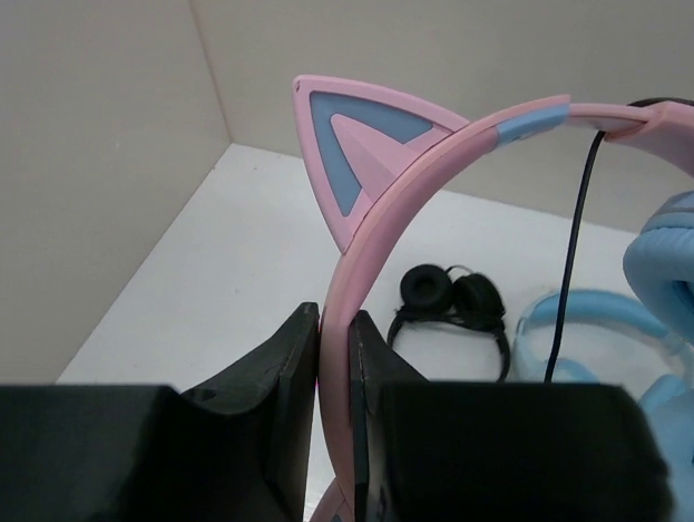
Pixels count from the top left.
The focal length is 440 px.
How far do you reckon point (667, 252) is from the pink cat-ear headband at (440, 145)?
About 9.4 centimeters.
How far do you reckon point (585, 264) is from point (134, 228)?
About 63.5 centimeters.
How far do you reckon point (289, 87) is from point (130, 54)?
About 21.8 centimeters.
